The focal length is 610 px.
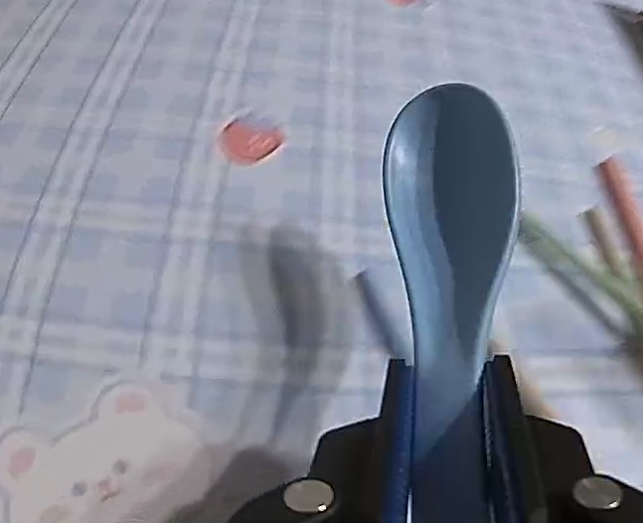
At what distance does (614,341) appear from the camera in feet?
0.649

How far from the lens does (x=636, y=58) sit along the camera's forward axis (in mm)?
332

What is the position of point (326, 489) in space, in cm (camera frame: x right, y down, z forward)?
(0.0, 3.2, 8.4)

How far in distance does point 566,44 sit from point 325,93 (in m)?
0.167

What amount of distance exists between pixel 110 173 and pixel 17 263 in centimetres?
5.0

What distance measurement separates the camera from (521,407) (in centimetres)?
10.0

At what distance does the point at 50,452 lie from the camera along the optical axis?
0.502ft

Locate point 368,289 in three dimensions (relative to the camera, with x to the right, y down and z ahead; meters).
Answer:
(0.015, 0.009, 0.200)

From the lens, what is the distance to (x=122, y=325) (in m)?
0.181

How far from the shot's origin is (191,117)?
24.1 cm

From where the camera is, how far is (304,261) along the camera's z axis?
0.669 ft

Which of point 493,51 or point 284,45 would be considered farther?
point 493,51

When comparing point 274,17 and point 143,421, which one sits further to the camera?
point 274,17

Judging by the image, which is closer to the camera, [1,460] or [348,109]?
[1,460]

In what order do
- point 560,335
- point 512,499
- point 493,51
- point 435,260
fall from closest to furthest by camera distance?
point 512,499 < point 435,260 < point 560,335 < point 493,51

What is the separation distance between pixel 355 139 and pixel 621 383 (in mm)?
139

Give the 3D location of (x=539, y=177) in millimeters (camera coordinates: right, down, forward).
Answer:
(92, -36, 247)

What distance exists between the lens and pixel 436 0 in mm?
334

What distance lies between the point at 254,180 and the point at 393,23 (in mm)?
141

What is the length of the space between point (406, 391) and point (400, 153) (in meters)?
0.065

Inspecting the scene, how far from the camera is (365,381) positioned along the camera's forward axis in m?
0.180

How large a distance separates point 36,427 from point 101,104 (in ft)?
0.451

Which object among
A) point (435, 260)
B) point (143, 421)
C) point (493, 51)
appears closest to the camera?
point (435, 260)
